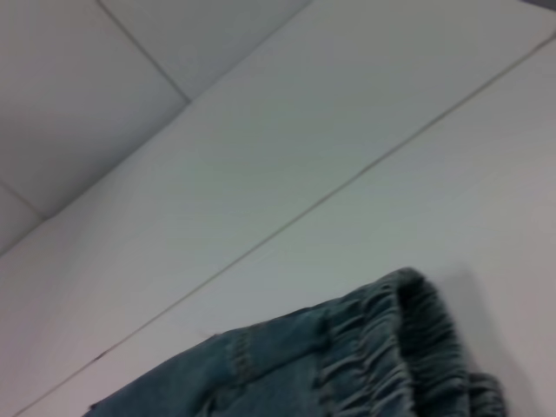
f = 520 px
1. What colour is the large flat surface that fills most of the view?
White or pale grey
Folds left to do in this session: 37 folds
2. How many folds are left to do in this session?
37 folds
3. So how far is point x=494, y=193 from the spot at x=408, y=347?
About 11.1 cm apart.
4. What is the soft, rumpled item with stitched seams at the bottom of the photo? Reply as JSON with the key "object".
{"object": "folded fabric garment"}
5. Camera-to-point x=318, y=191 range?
Around 44.5 cm.
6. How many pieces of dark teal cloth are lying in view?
There is one piece of dark teal cloth.
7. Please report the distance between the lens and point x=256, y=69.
Roughly 85.8 cm from the viewpoint.
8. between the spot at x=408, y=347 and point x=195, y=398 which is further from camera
Point x=195, y=398 is farther.
